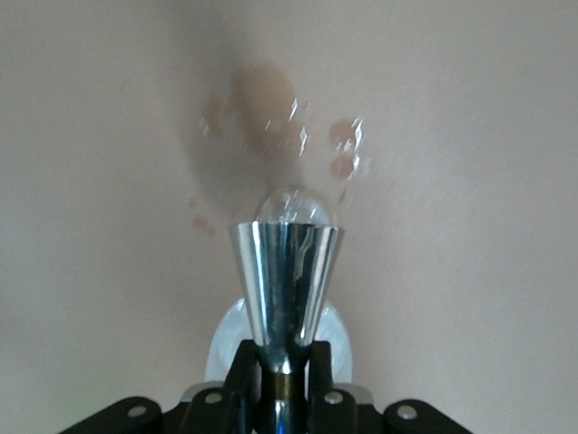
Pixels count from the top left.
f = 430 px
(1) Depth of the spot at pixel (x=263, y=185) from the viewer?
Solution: About 13.4 inches.
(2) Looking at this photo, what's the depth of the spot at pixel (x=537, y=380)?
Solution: About 16.6 inches.
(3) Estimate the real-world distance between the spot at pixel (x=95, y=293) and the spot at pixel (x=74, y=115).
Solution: About 6.7 inches.
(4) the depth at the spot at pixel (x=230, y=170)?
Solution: About 13.2 inches.
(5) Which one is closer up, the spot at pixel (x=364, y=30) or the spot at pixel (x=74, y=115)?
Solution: The spot at pixel (x=364, y=30).
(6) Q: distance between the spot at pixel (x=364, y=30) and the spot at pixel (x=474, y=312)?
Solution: About 10.4 inches.
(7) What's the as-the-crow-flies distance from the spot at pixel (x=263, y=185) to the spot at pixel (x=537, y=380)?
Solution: About 13.5 inches.
